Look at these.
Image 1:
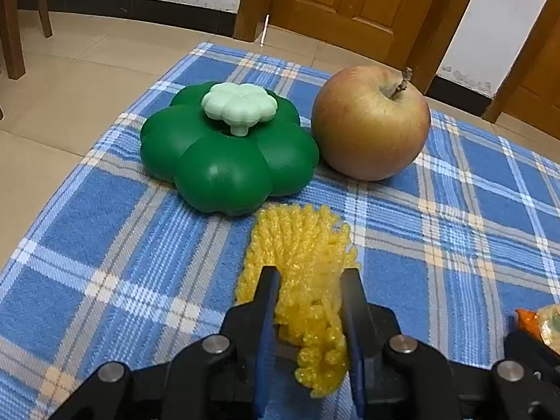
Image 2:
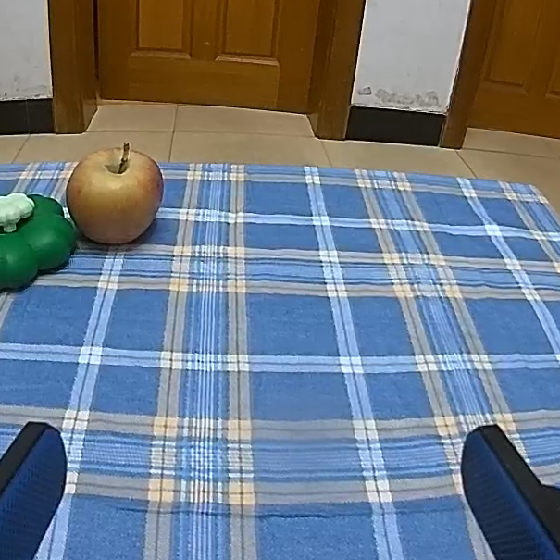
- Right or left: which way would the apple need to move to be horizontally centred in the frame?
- right
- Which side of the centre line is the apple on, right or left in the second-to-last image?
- right
